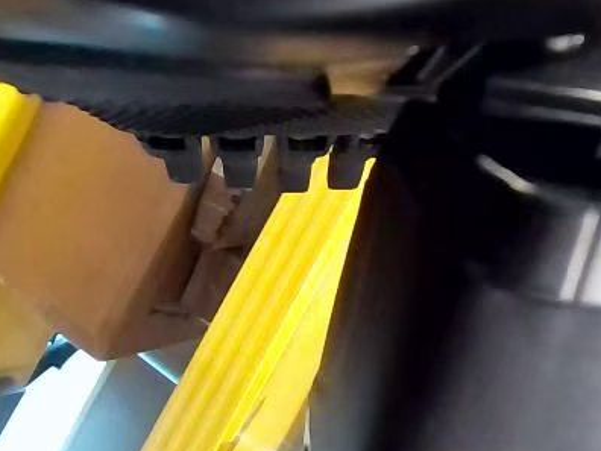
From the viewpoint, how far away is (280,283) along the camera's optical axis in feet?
0.963

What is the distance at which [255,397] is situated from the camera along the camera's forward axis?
0.285 metres

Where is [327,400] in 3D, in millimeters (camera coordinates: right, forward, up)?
(4, 71, -27)

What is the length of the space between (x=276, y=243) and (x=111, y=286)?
0.371m

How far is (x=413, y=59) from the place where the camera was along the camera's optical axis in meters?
0.052

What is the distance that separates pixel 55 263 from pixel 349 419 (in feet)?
2.114

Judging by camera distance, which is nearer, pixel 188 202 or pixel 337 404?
pixel 337 404

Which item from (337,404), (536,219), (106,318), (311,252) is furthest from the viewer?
(106,318)

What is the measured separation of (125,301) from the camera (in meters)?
0.578

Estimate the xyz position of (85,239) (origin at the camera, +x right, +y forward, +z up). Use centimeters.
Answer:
(-29.3, 59.8, -1.9)

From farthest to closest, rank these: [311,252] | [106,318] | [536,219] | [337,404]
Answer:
[106,318], [311,252], [337,404], [536,219]

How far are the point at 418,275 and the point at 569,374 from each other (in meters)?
0.016

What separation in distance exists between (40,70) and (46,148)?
66.6 centimetres

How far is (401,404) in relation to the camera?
1.99 inches

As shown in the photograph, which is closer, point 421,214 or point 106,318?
point 421,214

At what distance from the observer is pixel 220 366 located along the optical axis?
11.65 inches

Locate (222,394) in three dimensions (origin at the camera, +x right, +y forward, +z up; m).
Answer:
(-0.051, 0.290, -0.110)

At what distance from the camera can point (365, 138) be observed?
11.6cm

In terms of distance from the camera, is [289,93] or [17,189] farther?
[17,189]

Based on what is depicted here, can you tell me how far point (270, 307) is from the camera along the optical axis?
0.292 meters

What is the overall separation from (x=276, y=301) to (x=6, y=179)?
0.552 metres

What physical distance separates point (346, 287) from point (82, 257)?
0.608 meters

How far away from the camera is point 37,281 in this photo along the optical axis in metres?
0.607
